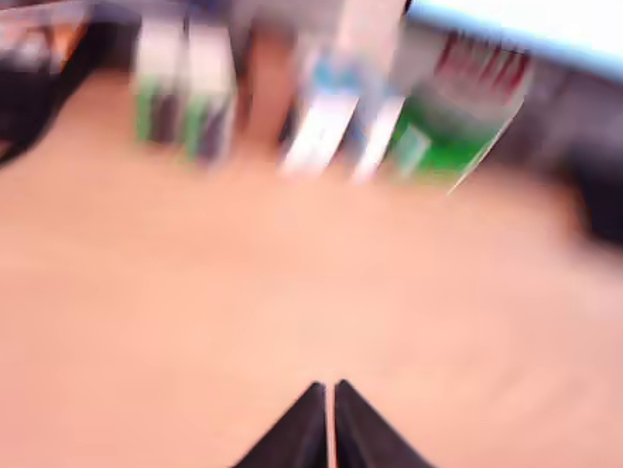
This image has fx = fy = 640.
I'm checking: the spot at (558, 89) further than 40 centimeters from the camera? yes
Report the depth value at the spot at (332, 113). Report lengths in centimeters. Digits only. 47.6
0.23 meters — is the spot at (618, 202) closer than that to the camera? no
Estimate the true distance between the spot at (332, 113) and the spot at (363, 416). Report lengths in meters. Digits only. 0.385
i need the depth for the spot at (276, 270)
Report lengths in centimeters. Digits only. 36.4
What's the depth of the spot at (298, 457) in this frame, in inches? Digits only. 3.8
